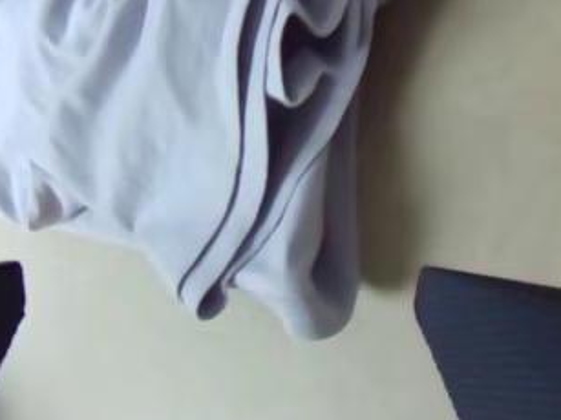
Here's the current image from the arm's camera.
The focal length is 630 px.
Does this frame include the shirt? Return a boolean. true
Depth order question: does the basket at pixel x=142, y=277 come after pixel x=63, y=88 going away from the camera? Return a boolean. not found
